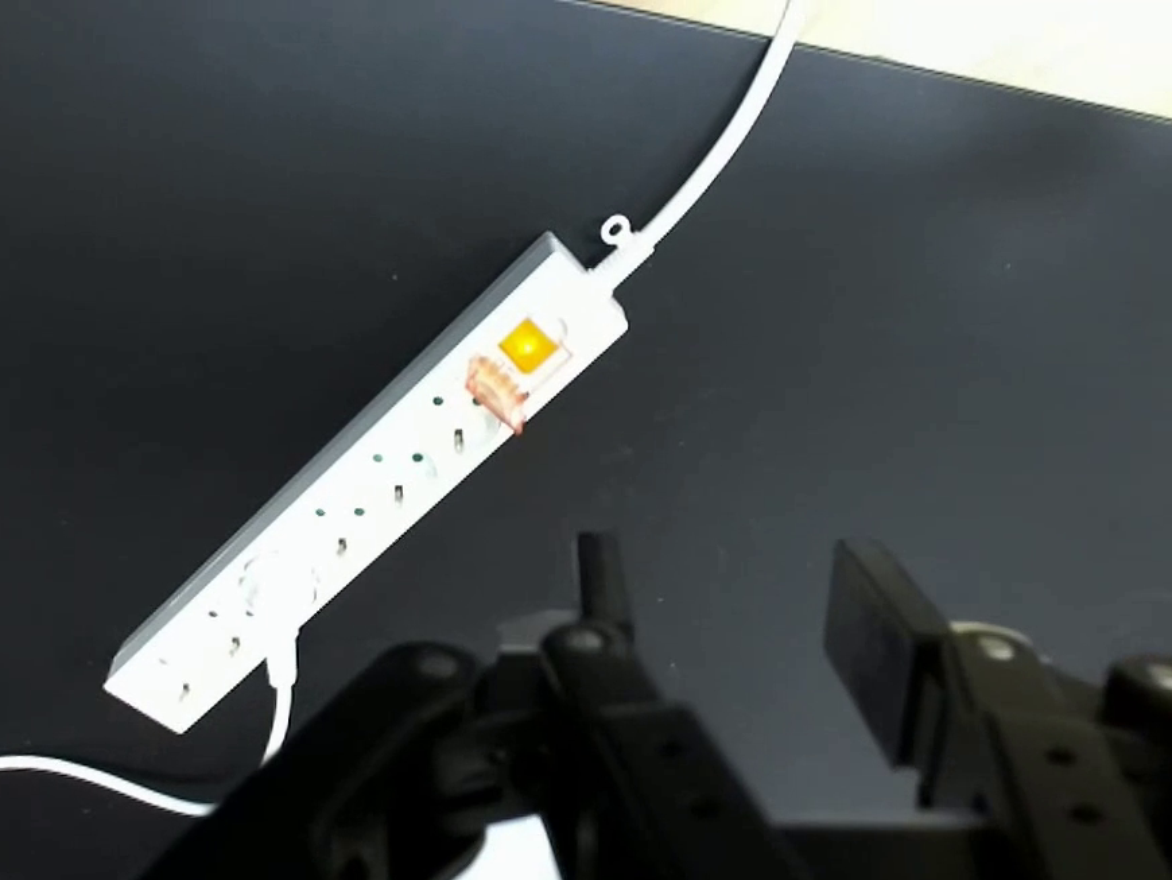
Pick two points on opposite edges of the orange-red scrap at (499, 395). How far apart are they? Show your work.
Physical span ≈ 3.6 cm
Edge pixels: (469, 365), (526, 422)
Span in pixels = √((526 − 469)² + (422 − 365)²) = 81 px
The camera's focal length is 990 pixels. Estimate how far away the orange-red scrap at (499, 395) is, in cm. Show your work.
Distance = focal length × physical span / span in pixels = 990 × 3.6 / 81 = 44.0 cm
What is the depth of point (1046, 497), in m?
0.56
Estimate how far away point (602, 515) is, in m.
0.53
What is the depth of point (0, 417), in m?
0.47
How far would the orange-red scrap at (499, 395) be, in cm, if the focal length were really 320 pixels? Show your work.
Distance = focal length × physical span / span in pixels = 320 × 3.6 / 81 = 14.2 cm
